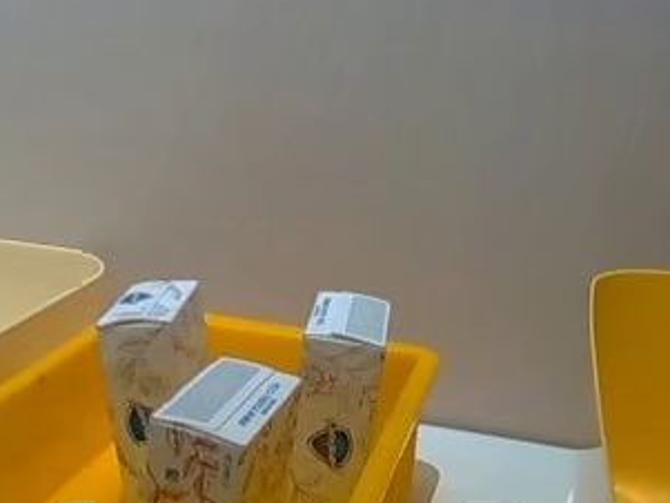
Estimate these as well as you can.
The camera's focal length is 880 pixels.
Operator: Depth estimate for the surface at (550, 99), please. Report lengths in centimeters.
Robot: Maybe 47.2 cm.
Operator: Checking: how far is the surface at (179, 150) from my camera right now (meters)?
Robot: Close to 0.529 m.
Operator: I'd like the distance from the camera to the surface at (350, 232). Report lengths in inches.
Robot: The surface at (350, 232) sits about 20.3 in away.
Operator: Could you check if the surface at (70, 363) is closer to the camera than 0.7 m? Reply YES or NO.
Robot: YES
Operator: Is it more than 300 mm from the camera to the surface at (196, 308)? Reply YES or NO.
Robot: YES
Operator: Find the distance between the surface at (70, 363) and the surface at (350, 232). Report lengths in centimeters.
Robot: That's roughly 18.3 cm.
